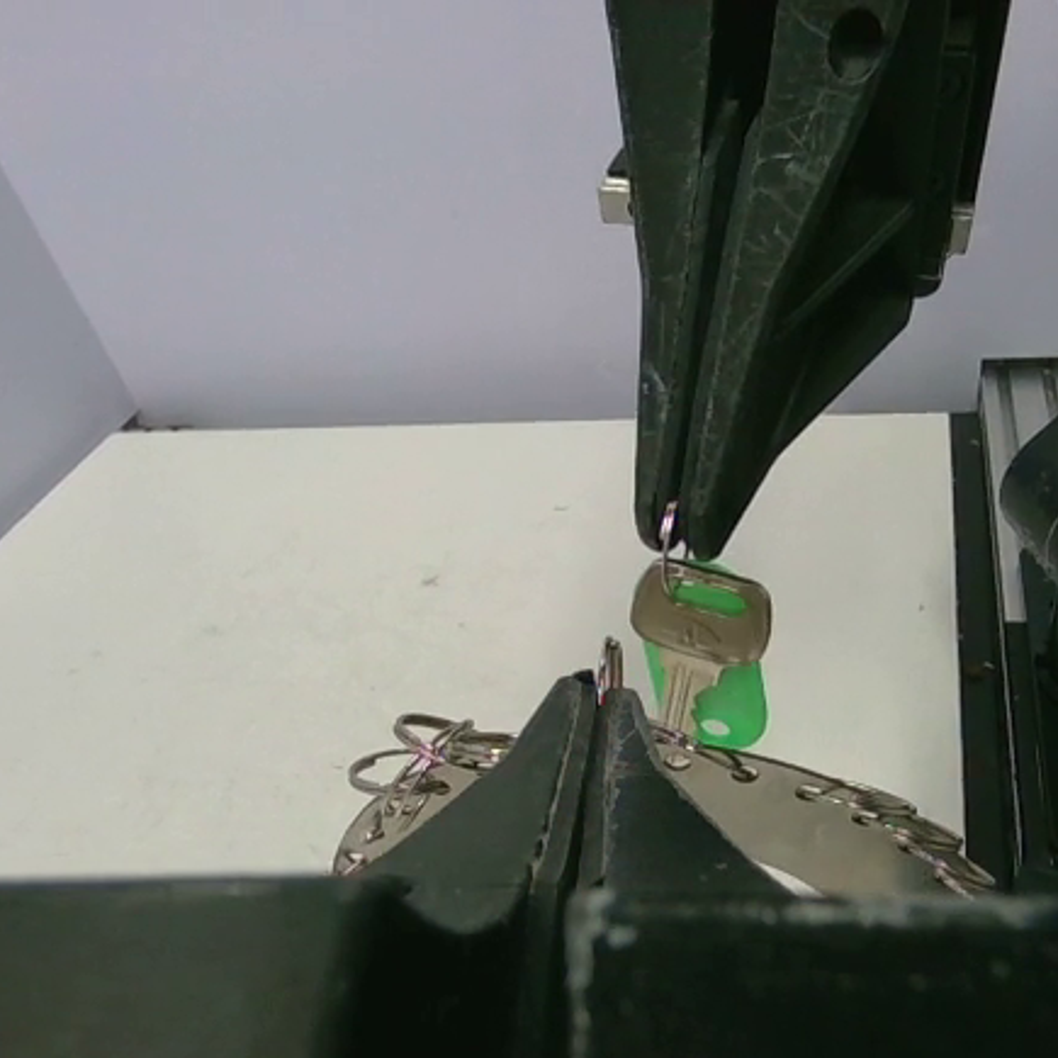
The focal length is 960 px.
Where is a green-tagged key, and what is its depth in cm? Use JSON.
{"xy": [701, 618], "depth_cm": 16.7}
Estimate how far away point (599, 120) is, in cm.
62.0
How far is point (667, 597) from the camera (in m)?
0.165
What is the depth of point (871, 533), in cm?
57.5
